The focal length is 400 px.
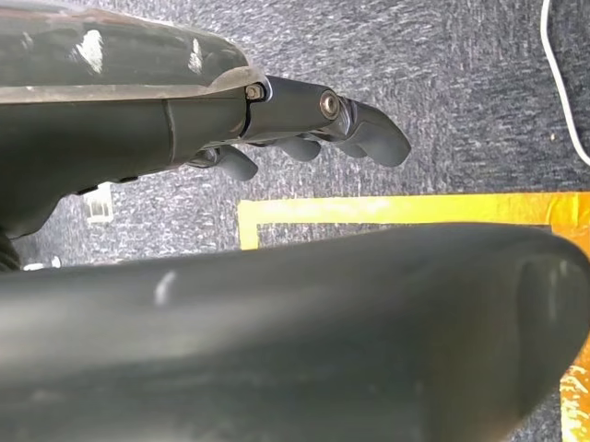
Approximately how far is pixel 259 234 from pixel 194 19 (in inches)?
17.62

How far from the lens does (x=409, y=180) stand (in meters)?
0.623

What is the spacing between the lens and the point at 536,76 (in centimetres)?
52.2

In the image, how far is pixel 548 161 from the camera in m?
0.526

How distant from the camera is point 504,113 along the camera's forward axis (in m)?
0.545

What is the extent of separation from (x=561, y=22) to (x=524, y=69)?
0.065m

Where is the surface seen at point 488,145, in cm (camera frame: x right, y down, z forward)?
(27.1, -10.6, 56.1)

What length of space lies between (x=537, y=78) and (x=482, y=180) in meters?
0.146

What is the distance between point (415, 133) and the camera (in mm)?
610

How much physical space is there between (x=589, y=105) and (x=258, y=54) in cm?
51.9

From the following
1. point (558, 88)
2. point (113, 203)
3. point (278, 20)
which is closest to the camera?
point (558, 88)

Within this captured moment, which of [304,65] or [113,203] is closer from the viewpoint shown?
[304,65]

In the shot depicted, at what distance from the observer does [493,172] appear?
1.844 feet

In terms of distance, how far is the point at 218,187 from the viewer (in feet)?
2.694

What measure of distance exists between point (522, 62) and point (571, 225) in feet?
0.736

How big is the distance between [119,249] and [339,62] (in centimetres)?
71.8

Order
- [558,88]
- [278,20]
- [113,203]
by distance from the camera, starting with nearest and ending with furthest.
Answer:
[558,88]
[278,20]
[113,203]

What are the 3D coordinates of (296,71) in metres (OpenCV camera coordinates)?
(0.002, -0.261, 0.696)

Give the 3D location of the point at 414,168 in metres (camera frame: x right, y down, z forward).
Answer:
(0.184, -0.082, 0.617)

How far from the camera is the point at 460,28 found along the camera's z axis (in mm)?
560

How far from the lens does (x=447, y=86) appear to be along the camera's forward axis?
0.578 meters

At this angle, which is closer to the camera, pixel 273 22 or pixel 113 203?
pixel 273 22
